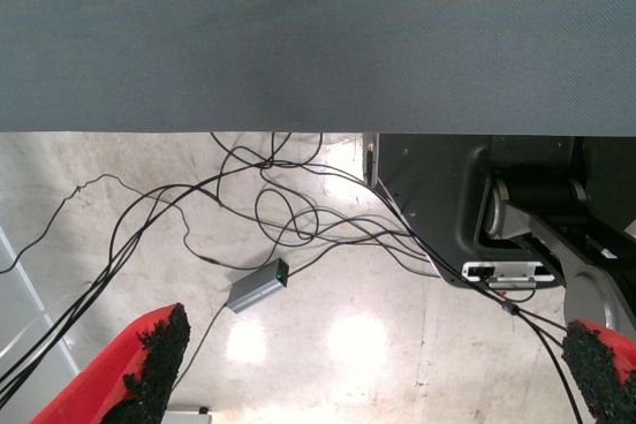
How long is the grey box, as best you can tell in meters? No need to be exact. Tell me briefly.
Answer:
The longest measurement of the grey box is around 0.2 m.
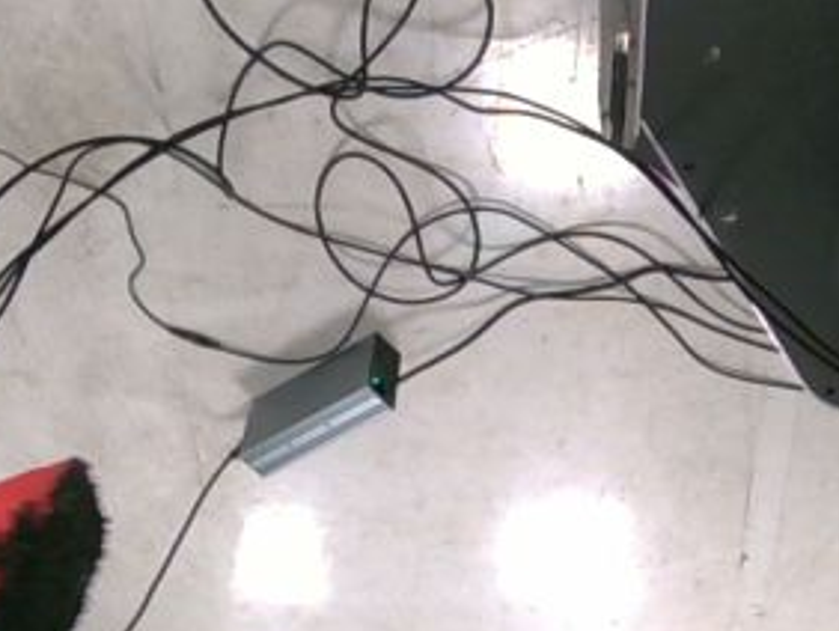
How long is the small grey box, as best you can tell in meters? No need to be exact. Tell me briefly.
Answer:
The longest measurement of the small grey box is around 0.2 m.
